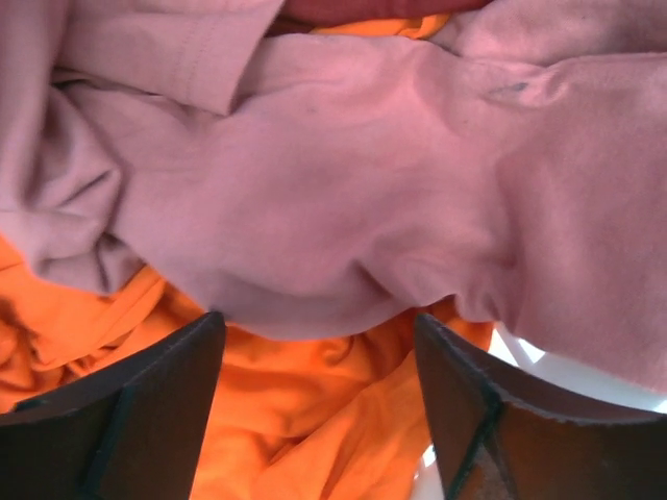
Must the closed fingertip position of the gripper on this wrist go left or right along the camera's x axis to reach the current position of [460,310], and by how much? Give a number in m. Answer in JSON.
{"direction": "right", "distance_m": 0.052}

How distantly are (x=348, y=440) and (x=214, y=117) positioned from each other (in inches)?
5.38

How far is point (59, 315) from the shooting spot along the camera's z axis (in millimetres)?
156

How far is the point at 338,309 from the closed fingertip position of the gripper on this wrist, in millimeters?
10

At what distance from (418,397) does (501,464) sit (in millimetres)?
79

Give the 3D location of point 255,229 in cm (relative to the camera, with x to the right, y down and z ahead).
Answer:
(-2.9, -0.8, 14.2)

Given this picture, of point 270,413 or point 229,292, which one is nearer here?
point 229,292

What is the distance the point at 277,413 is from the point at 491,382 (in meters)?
0.126

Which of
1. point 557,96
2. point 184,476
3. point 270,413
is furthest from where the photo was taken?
point 270,413

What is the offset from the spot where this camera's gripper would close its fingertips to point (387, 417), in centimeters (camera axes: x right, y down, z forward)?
(2.6, 3.7, 0.4)

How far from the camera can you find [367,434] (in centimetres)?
15.7

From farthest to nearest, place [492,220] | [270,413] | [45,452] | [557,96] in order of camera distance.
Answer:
[270,413], [492,220], [557,96], [45,452]

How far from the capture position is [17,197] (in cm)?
11.6

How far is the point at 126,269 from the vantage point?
14.6cm

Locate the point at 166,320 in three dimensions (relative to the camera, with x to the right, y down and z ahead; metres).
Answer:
(-0.070, 0.027, 0.162)

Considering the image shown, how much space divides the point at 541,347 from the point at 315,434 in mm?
99

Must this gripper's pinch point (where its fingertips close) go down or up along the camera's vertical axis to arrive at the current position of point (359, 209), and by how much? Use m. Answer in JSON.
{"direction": "up", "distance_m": 0.041}

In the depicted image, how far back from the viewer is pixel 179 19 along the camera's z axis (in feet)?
0.444

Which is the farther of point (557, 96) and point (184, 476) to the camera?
point (557, 96)

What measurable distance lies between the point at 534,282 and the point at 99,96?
157mm

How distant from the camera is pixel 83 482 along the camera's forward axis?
2.56 inches

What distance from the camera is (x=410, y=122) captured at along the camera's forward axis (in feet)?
0.526

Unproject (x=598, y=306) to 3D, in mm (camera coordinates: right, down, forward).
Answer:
(71, 15, 110)

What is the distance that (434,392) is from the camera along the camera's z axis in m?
0.118

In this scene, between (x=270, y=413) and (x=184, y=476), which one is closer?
(x=184, y=476)

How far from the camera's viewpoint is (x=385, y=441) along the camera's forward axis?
0.149 m

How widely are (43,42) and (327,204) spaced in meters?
0.099
